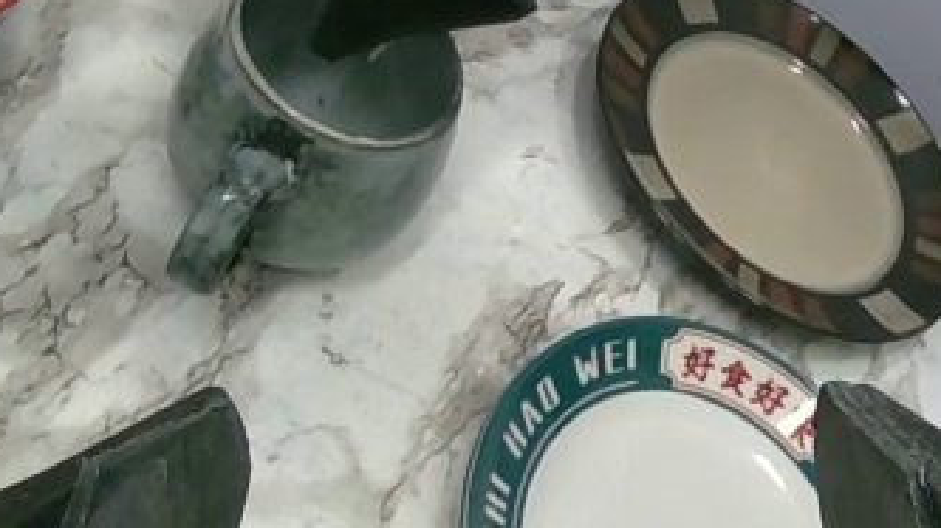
1. Would tapping the mug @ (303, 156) from the right move it closer to the middle of the image?
1: yes
2: no
2
2. In a left-right flipped copy of this image, is the gripper to the left or right of the mug?
1: left
2: right
1
